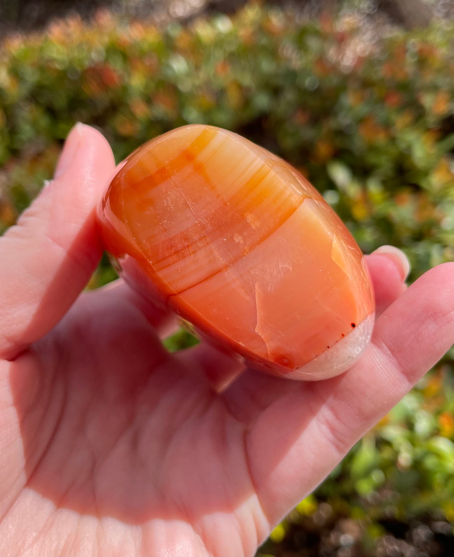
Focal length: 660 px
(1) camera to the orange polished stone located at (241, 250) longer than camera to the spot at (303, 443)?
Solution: No.
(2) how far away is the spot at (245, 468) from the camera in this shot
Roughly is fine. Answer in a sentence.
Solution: That's 16 centimetres.
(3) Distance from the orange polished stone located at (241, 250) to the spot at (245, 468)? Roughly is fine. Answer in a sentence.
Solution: It's about 6 centimetres.
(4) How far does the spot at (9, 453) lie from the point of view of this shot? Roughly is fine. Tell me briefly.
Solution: Maybe 15 centimetres.
